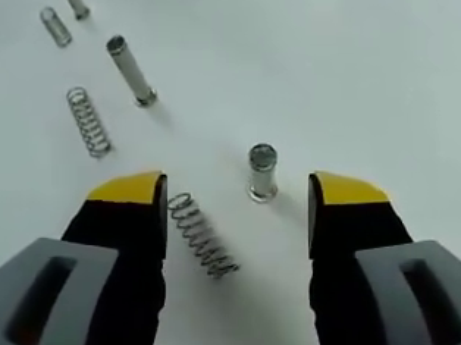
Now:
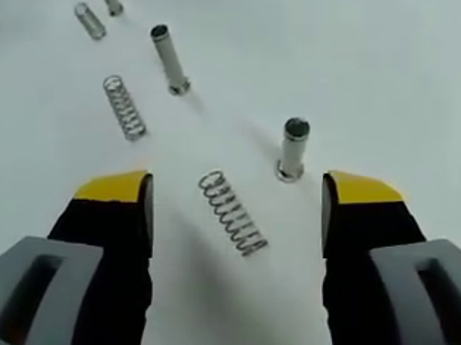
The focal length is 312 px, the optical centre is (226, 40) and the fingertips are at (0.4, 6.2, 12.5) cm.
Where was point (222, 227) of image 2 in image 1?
[192, 250]
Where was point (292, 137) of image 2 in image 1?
[258, 167]
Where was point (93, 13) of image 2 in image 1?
[59, 19]
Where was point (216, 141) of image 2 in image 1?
[185, 157]
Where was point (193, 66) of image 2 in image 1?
[159, 75]
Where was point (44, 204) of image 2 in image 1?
[18, 223]
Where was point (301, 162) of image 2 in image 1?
[273, 183]
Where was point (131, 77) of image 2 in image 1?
[95, 88]
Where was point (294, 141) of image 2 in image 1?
[260, 171]
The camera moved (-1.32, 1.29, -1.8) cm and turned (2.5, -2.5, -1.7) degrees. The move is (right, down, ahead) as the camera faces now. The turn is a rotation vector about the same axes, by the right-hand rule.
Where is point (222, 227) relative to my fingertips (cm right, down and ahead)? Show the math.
In image 1: (192, 250)
Lens distortion: too large to triangulate
Depth ≈ 15.4 cm
Right of the camera ≈ -0.2 cm
Down from the camera ≈ 10.5 cm
Offset = (right, down, depth) - fingertips = (-0.2, 10.5, 15.4) - (0.4, 6.2, 12.5) = (-0.6, 4.3, 2.9) cm
Between the fingers? no
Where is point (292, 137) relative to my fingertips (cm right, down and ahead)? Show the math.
In image 1: (258, 167)
Lens distortion: small
Corrected for the turn = (258, 167) rotated by (-2.5, 2.5, 1.7) degrees = (268, 185)
Shift in y = 185 - 137 = 48 px
Pixels from centre = 185 - 40 = 145 px
Depth = (focal length · move down - pixels from centre · move ahead) / shift = (312 · 1.29 - 145 · (-1.8)) / 48 = (402.48 - (-261)) / 48 = 663.48 / 48 = 13.8 cm
Right of the camera ≈ 3.1 cm
Down from the camera ≈ 4.5 cm
Offset = (right, down, depth) - fingertips = (3.1, 4.5, 13.8) - (0.4, 6.2, 12.5) = (2.7, -1.7, 1.3) cm
Between the fingers? maybe
